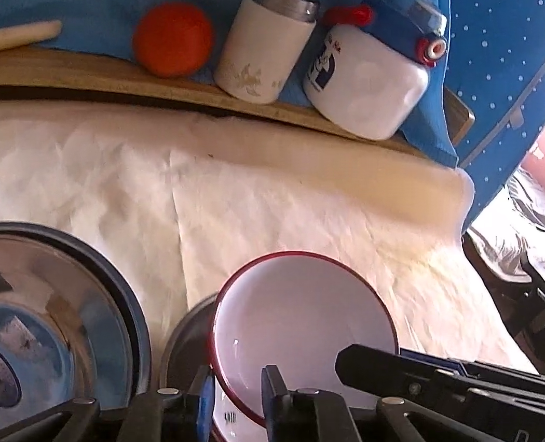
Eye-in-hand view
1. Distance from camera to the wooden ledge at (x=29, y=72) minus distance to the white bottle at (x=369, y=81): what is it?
Approximately -2.9 in.
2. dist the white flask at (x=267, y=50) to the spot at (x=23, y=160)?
Approximately 8.9 in.
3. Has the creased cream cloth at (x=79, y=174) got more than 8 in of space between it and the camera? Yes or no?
Yes.
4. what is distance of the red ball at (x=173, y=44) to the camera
Approximately 11.7 in.
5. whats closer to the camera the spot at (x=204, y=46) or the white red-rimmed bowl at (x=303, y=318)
The white red-rimmed bowl at (x=303, y=318).
